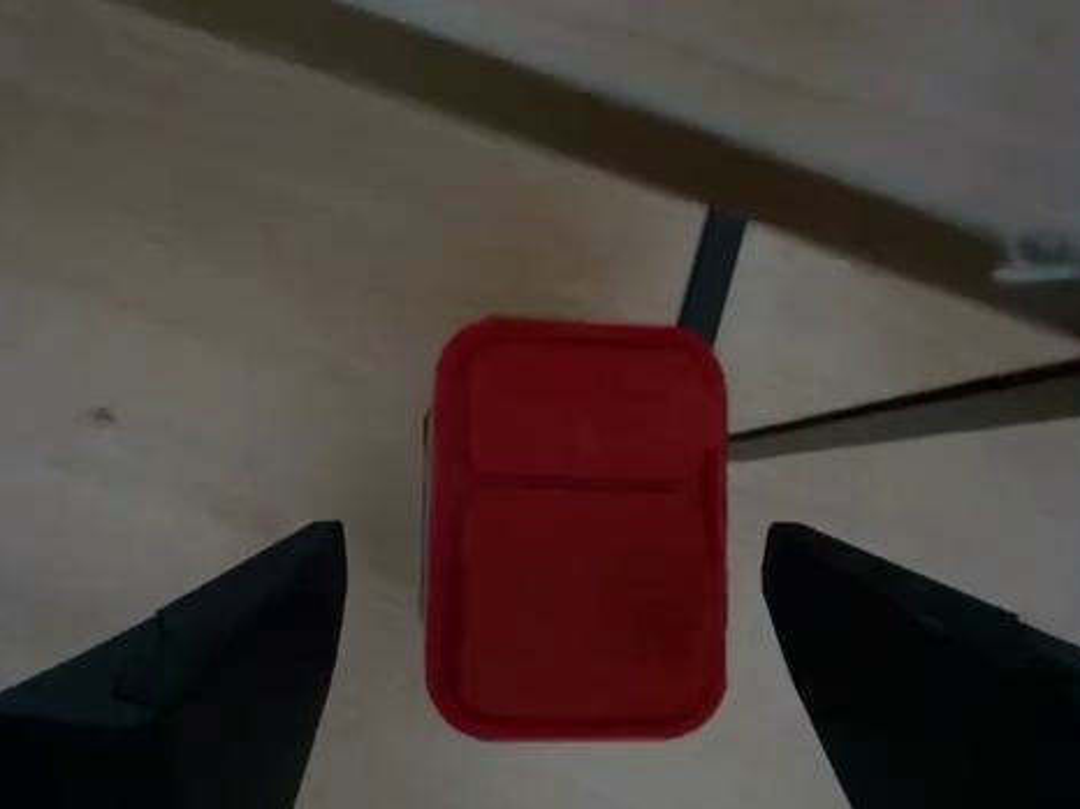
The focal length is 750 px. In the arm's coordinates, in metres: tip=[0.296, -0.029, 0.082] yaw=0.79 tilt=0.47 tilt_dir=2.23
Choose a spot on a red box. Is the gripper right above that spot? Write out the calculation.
Red box: pixel (582, 522)
Spot straight below the gripper: (554, 543)
Offset right in the picture: about 0.004 m
Offset up in the picture: about 0.004 m
Picture right, in the arm's axes = (cos(yaw), sin(yaw)) = (cos(0.79), sin(0.79)) = (0.704, 0.710)
Picture up, in the arm's axes = (-sin(yaw), cos(yaw)) = (-0.710, 0.704)
Move = offset right * picture right + offset up * picture up = 0.004 * (0.704, 0.710) + 0.004 * (-0.710, 0.704) = (0.000, 0.006) m
Goal = tip + move = (0.296, -0.029) + (0.000, 0.006) = (0.296, -0.023) m
Length of the move = sqrt(0.000^2 + 0.006^2) = 0.006 m
Lined up (within 0.02 m)? 0.006 < 0.02, so yes
